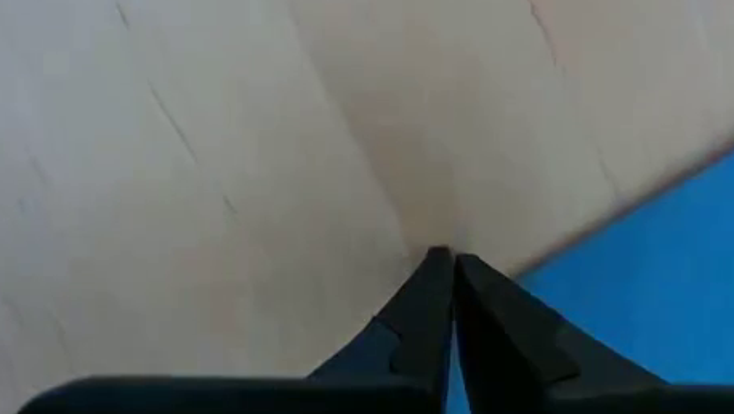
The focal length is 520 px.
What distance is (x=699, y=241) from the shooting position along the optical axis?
0.111 metres

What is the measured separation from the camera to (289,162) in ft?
0.329

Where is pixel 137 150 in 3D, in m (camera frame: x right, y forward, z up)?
(-0.042, 0.097, 0.010)

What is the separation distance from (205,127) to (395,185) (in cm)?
3.7

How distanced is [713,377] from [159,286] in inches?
4.94

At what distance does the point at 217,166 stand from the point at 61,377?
0.050 m

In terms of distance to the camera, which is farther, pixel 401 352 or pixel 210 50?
pixel 210 50

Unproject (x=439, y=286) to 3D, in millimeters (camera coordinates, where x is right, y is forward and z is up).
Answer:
(12, 88, -13)

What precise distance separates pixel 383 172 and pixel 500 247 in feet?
0.096

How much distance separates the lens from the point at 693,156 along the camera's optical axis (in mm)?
107

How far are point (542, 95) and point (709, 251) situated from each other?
2.12 inches

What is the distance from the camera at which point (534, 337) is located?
69 millimetres

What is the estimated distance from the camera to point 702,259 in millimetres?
112

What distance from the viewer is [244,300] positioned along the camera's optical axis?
104mm

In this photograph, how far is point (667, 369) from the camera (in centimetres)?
11.6

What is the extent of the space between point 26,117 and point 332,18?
5.7 centimetres

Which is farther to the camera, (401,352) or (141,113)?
(141,113)

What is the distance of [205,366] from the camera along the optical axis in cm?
10.6

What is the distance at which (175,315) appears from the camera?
0.339 ft

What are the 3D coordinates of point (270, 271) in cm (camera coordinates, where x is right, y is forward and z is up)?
(-1.9, 10.4, -1.3)
